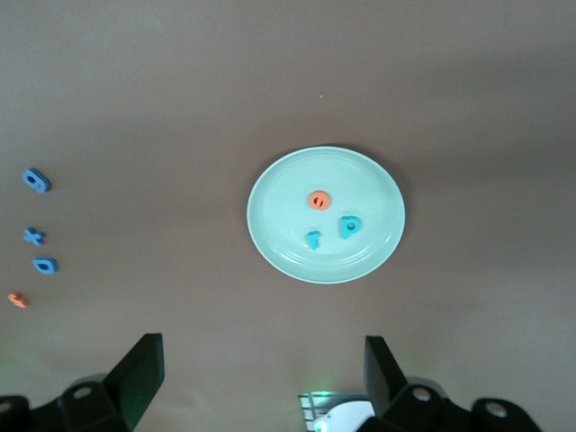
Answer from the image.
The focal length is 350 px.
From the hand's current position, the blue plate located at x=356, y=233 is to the right.
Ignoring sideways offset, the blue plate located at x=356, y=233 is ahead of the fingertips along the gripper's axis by 30.6cm.
